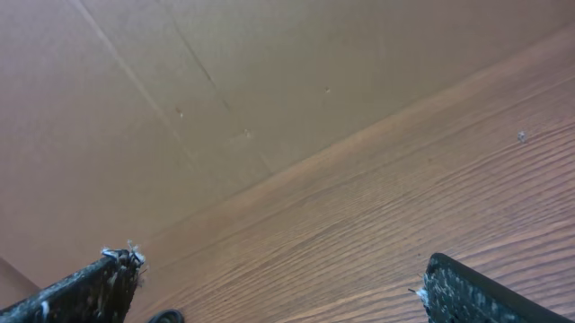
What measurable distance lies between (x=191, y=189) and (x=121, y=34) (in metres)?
0.354

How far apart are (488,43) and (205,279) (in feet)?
2.115

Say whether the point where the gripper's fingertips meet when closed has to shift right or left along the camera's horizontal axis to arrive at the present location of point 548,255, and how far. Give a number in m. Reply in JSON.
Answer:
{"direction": "right", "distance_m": 0.210}

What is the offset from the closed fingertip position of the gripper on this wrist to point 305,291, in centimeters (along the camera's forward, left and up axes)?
(23.9, -2.4, -11.6)

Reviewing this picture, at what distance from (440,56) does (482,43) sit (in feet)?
0.244

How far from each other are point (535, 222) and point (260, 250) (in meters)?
0.332

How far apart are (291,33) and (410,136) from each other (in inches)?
11.20

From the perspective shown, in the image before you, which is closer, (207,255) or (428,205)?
(428,205)

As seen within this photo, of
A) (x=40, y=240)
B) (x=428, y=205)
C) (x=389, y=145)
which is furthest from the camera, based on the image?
(x=40, y=240)

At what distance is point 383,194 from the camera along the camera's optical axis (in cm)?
40.2

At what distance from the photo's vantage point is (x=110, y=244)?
2.549 ft

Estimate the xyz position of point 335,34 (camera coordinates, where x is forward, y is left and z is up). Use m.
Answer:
(0.539, -0.094, 0.233)

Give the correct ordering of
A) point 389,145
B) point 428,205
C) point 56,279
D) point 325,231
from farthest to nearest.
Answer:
point 56,279 > point 389,145 > point 325,231 > point 428,205

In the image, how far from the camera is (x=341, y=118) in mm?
602

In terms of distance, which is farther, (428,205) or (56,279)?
(56,279)

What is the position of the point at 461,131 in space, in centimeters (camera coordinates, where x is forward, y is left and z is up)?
(42.1, -25.7, 4.2)

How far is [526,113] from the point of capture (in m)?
0.378

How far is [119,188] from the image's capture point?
2.303 ft

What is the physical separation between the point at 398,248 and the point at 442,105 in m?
0.318

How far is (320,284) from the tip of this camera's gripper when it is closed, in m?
0.262

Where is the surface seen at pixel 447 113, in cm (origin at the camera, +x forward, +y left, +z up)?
(47.9, -26.9, 7.7)

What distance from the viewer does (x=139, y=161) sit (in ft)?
2.195

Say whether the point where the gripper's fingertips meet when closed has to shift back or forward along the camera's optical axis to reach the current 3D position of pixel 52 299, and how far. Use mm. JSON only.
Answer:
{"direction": "back", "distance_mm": 32}

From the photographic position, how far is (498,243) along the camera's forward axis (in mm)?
259

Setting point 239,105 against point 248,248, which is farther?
point 239,105

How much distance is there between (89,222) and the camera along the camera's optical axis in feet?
2.463

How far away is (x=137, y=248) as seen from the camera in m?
0.746
